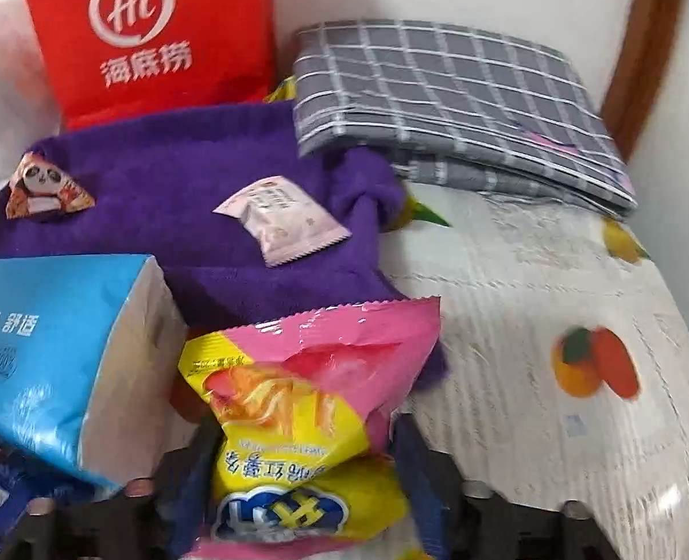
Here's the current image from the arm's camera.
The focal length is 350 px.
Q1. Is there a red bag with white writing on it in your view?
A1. Yes, a red bag with white writing is at the top left.

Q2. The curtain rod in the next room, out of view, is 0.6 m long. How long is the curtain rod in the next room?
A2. 0.6 m

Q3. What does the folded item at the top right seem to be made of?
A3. It seems to be made of woven fabric.

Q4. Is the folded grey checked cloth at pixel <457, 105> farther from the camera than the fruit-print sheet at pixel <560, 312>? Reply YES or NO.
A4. YES

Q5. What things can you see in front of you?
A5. I can see a pink and yellow snack bag, a blue and white pack, a purple cloth, a small pale pink packet, a small panda packet, a red bag, a folded grey checked cloth and a fruit-patterned covering.

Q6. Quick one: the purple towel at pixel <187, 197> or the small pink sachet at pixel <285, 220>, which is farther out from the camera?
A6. the purple towel

